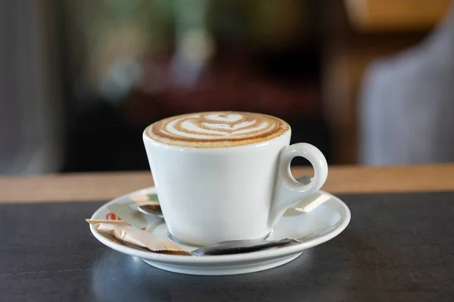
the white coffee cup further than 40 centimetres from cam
yep
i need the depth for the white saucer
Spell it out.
fifty centimetres
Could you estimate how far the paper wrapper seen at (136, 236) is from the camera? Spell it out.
fifty-three centimetres
